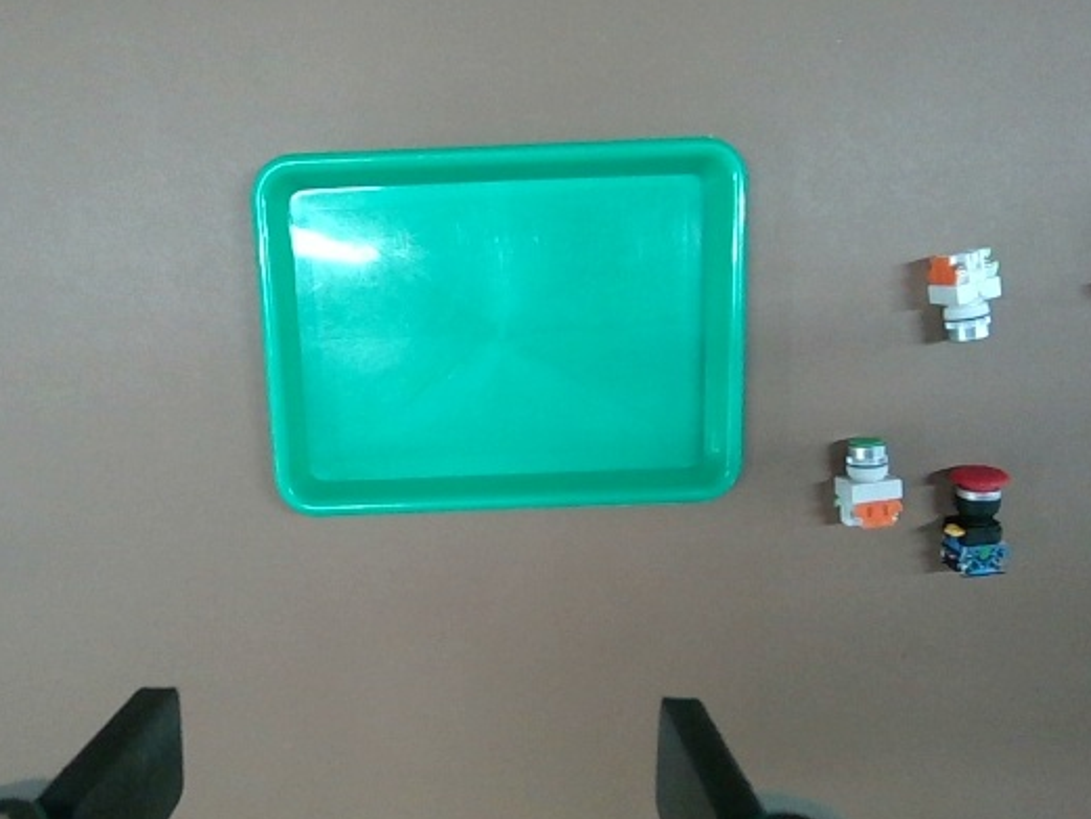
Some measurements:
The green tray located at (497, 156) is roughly 33.9 centimeters across.
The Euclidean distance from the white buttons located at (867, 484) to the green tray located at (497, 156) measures 35.3 centimeters.
